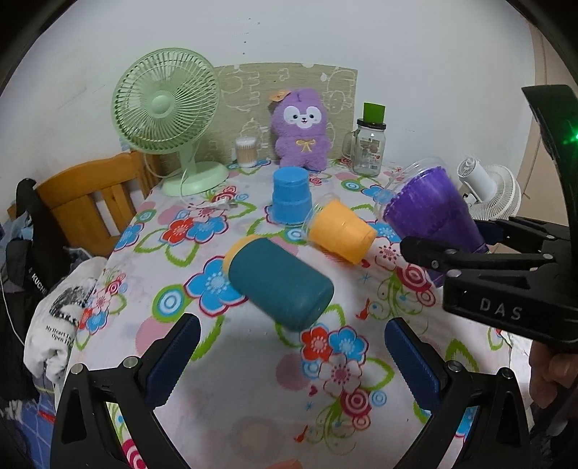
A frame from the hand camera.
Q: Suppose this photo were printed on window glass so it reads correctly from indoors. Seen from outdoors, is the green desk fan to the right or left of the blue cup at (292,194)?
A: Right
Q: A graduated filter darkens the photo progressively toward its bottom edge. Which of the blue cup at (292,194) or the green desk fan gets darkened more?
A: The blue cup
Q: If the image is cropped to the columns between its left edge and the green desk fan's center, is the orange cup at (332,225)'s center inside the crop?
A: No
